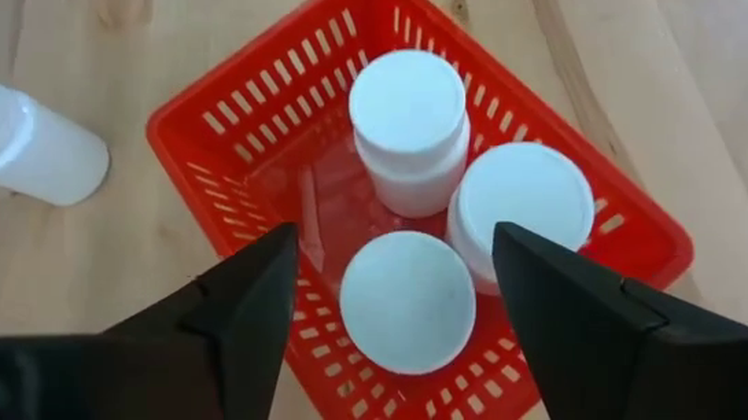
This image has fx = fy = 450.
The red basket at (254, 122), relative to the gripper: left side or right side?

left

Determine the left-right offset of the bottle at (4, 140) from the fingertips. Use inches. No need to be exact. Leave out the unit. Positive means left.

6

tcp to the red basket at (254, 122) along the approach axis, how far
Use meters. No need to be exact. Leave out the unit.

0.09

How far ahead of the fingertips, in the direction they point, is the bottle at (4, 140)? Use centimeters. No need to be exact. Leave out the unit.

7

